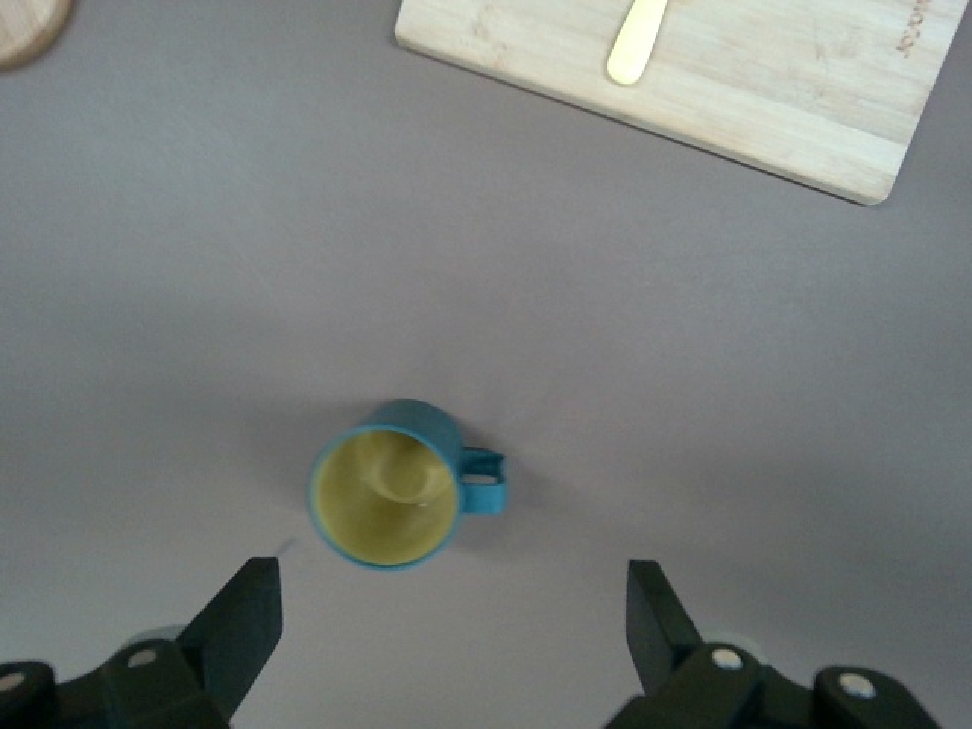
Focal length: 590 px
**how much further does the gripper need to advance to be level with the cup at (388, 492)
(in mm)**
225 mm.

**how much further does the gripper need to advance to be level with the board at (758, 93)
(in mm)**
221 mm.

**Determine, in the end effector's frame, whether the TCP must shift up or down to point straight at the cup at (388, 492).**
Down.

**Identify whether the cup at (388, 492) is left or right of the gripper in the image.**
Left.

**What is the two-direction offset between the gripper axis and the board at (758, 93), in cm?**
17.7 cm right, then 21.7 cm up.

